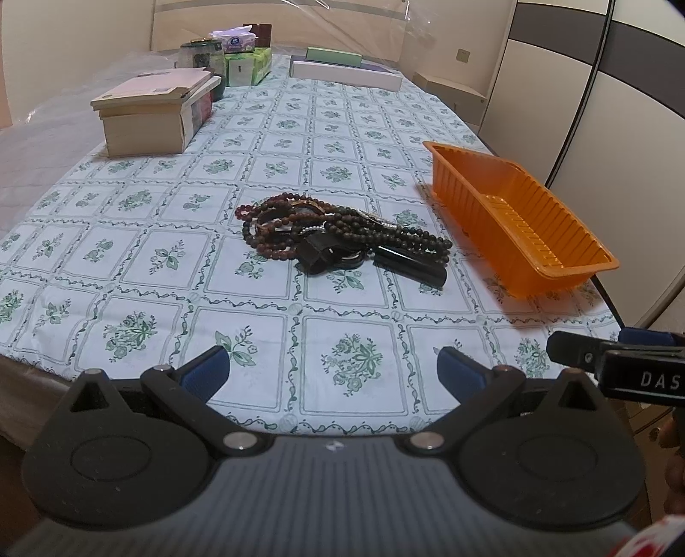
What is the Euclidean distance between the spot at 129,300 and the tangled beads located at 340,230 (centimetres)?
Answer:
20.1 centimetres.
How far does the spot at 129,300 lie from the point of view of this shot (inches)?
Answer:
8.9 inches.
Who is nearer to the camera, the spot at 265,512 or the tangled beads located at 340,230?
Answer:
The spot at 265,512.
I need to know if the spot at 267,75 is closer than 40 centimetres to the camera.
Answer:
No.
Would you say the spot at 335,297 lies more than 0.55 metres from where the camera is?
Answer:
No.
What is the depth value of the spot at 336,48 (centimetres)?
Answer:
151.4 centimetres.
